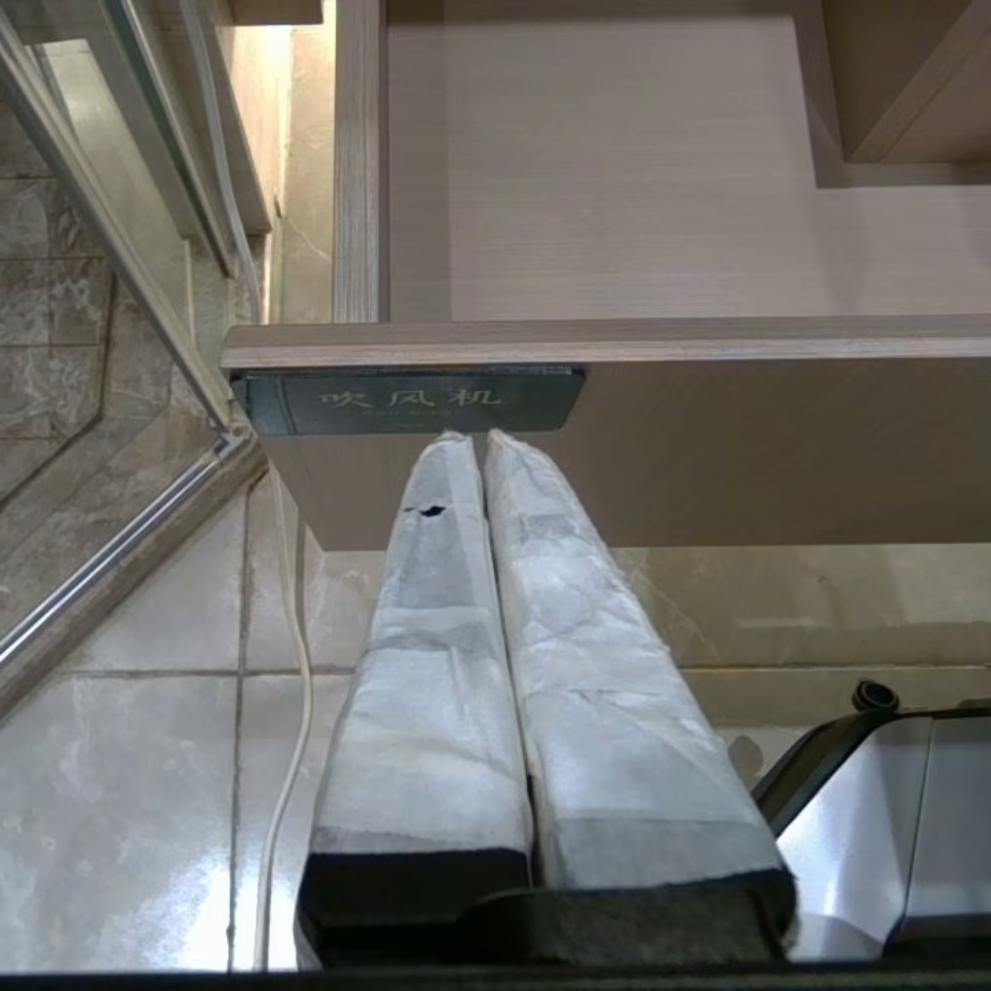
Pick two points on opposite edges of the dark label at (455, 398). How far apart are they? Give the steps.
True size ≈ 8.3 cm
Edge pixels: (247, 404), (579, 396)
Size in pixels = √((579 − 247)² + (404 − 396)²) = 332 px
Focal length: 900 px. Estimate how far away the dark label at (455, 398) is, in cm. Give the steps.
Distance = focal length × true size / size in pixels = 900 × 8.3 / 332 = 22.5 cm
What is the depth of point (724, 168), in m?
0.385
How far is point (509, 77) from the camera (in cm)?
39.9
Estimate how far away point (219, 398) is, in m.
0.493
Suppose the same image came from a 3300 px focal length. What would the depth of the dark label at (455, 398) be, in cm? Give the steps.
Distance = focal length × true size / size in pixels = 3300 × 8.3 / 332 = 82.5 cm
